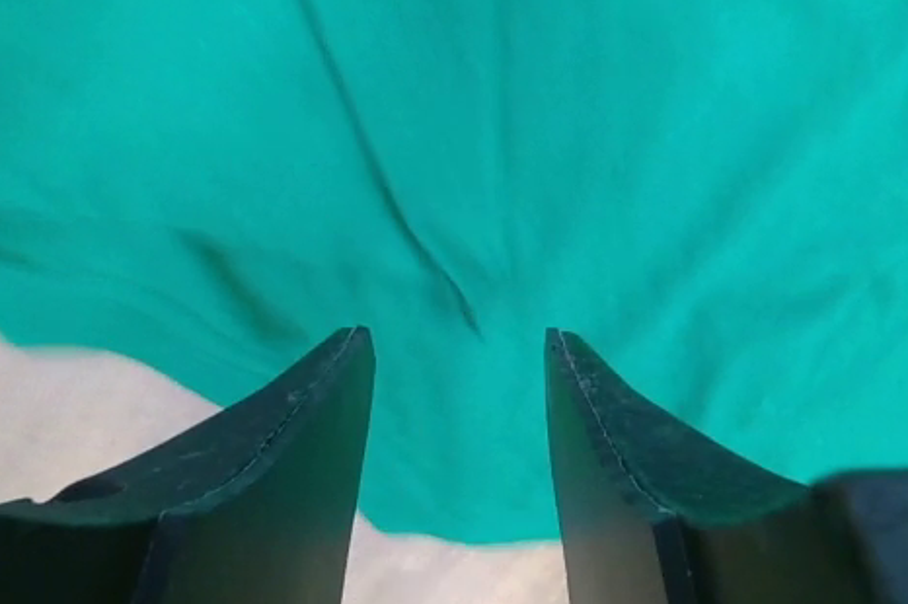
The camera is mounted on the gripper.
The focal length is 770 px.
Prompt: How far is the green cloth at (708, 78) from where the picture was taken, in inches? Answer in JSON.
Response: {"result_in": 8.7}

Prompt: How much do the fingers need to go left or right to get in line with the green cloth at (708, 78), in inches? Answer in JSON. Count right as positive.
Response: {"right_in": 2.8}

